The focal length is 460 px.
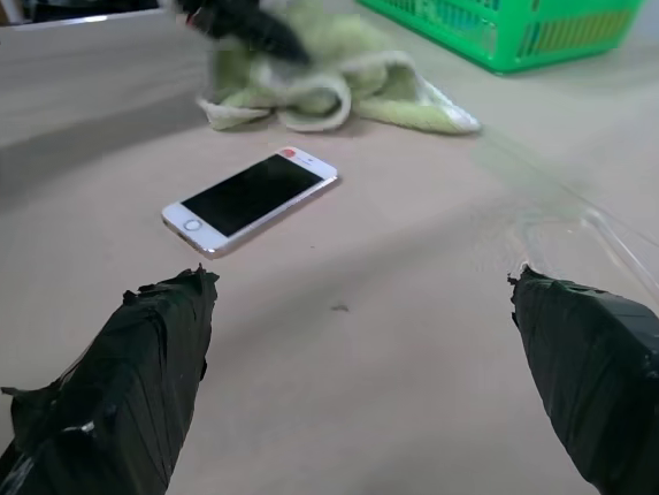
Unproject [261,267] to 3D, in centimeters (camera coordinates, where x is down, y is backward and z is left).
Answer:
(1.1, -25.4, 3.8)

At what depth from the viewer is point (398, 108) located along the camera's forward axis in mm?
378

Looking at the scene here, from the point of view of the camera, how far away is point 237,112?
14.57 inches

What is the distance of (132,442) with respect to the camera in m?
0.061

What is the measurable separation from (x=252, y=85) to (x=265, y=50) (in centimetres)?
3.1

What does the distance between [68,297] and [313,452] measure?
153mm

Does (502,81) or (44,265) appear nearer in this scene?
(44,265)

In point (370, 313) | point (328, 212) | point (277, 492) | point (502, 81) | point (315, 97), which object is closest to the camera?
point (277, 492)

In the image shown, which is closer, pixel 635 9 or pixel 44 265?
pixel 44 265

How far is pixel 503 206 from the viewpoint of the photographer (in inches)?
11.83

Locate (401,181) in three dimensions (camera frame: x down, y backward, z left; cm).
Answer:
(-4.6, -32.0, -5.1)

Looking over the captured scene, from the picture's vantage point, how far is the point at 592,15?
1.567 ft

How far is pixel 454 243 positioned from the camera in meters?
0.272

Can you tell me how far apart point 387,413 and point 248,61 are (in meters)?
0.299

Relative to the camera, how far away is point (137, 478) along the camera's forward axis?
0.062 meters

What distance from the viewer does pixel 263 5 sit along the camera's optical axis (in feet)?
1.179

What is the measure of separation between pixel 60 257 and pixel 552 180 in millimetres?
327

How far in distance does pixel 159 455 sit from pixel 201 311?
0.030 meters

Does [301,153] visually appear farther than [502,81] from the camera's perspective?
No

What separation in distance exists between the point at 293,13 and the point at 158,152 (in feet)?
0.523

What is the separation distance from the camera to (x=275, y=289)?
24.2 cm

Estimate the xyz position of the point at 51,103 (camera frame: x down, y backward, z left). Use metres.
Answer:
(-0.129, -0.397, 0.249)

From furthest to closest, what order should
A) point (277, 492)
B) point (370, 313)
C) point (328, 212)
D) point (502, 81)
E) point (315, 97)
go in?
1. point (502, 81)
2. point (315, 97)
3. point (328, 212)
4. point (370, 313)
5. point (277, 492)
